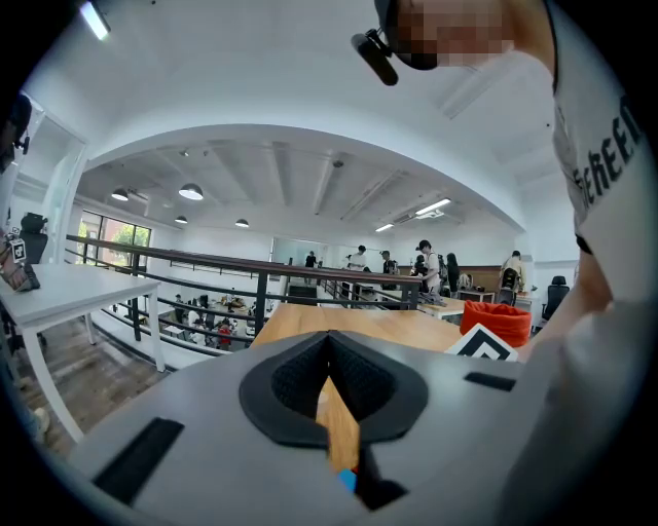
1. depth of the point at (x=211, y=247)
Somewhere near 4.93 m.
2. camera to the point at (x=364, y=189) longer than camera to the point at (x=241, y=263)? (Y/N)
Y
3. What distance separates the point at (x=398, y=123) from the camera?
Approximately 1.30 m.
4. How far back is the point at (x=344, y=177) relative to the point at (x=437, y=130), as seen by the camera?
About 2.52 m.
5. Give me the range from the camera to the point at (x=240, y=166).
I'd estimate 3.51 m.
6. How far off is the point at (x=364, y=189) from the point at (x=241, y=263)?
They're about 4.43 m apart.
